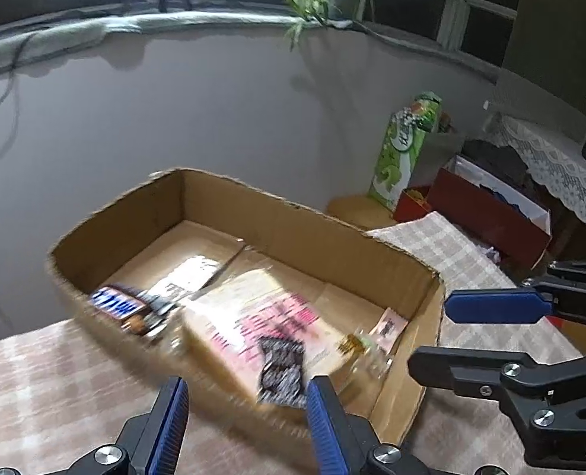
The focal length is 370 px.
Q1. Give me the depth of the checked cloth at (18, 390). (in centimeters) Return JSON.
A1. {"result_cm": 18.0}

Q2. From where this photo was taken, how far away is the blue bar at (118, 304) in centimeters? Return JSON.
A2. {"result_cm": 21.5}

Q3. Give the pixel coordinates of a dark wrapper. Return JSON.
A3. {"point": [282, 369]}

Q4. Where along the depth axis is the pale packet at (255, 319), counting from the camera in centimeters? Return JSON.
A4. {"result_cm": 21.8}

